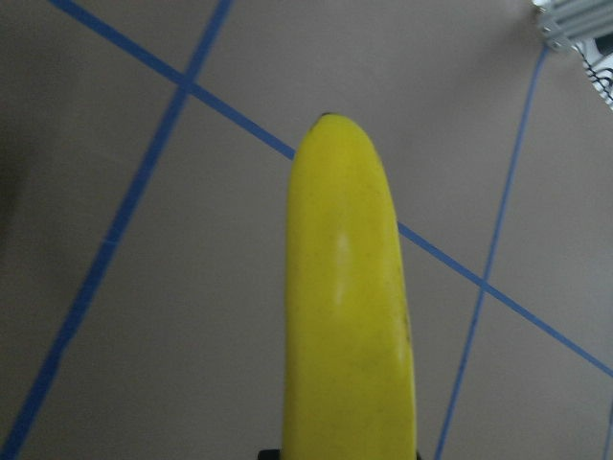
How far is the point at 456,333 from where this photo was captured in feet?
1.69

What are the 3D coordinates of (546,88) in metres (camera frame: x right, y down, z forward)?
(0.337, -0.201, 0.623)

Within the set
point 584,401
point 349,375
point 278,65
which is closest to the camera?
point 349,375

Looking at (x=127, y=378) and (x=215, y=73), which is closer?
(x=127, y=378)

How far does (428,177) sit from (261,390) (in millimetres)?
284

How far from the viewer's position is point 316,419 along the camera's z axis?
11.9 centimetres

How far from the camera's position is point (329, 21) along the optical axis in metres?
0.42

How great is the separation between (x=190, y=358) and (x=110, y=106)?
19.7 centimetres

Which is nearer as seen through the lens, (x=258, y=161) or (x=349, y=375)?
(x=349, y=375)

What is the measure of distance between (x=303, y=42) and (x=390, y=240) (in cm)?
31.9

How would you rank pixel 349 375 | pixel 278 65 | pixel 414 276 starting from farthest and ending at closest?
pixel 414 276
pixel 278 65
pixel 349 375

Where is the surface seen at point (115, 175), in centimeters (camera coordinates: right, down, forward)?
(-13.7, -4.0, 31.8)

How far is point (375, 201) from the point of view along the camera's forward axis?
0.14 m

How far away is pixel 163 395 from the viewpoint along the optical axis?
1.099 feet

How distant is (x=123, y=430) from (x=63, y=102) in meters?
0.23

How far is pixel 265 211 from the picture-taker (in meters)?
0.38

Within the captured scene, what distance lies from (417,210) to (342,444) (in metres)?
0.39

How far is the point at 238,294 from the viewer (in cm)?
36.9

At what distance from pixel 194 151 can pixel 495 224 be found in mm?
388

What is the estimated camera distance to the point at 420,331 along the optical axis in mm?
482

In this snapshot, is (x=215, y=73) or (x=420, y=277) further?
(x=420, y=277)

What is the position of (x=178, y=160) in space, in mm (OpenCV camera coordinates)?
(-99, -55, 343)

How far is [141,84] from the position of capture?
329 mm
